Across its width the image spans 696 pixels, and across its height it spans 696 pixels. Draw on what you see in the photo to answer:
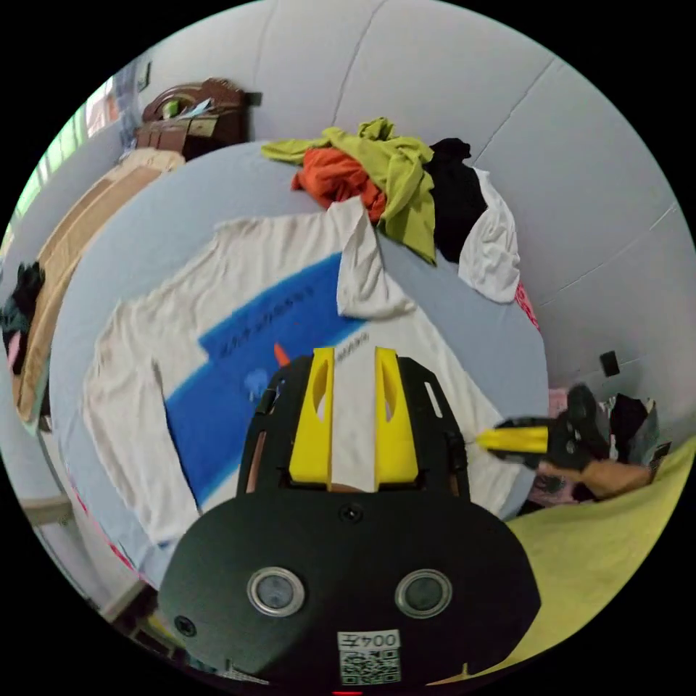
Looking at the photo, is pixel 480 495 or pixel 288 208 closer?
pixel 480 495

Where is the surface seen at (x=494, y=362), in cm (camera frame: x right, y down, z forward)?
(31.9, 1.7, 39.2)

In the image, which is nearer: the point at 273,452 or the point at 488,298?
the point at 273,452

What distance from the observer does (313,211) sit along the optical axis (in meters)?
0.380

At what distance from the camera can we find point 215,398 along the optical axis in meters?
0.245

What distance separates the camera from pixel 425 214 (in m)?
0.373

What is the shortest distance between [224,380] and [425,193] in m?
0.521

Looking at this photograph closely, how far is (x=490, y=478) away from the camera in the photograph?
0.311m

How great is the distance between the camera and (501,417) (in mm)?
354

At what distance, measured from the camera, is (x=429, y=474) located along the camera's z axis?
6.0cm

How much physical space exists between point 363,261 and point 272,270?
0.526ft

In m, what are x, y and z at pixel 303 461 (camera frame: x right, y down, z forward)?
(-0.017, 0.037, 0.064)

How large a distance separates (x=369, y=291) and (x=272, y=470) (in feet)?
1.041

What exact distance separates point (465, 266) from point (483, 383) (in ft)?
0.920

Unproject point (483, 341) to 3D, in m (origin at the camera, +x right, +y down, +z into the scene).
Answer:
(0.293, -0.030, 0.399)

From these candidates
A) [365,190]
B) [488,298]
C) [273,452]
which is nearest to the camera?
[273,452]

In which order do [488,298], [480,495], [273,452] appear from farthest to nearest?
1. [488,298]
2. [480,495]
3. [273,452]

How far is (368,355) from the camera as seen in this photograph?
0.318 metres

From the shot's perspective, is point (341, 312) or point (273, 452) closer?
point (273, 452)

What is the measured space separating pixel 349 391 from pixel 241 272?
26.9 centimetres

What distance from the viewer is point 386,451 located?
0.069 meters

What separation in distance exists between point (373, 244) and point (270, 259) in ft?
0.619

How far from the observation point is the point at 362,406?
0.966ft
